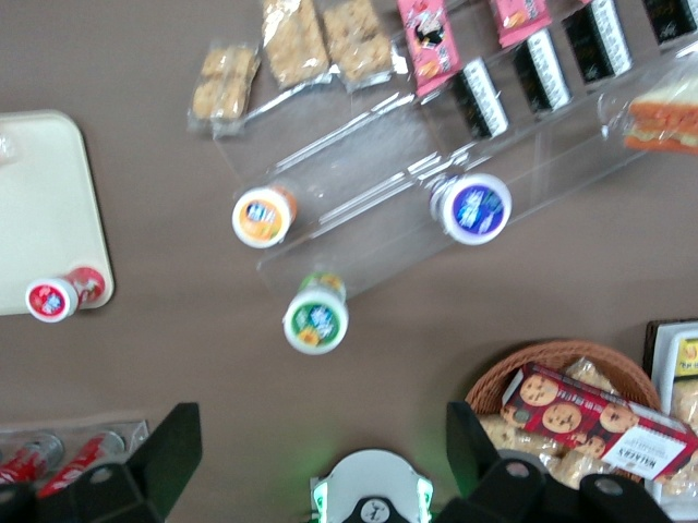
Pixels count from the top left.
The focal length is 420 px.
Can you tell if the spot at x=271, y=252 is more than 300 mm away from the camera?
Yep.

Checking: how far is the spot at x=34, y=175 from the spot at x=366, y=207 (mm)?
456

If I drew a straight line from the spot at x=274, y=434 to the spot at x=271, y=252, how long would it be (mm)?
293

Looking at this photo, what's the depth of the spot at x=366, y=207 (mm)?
579

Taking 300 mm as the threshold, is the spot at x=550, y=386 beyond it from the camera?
Yep.

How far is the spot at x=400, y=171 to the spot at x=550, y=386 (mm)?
344

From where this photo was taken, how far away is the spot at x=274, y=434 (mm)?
659

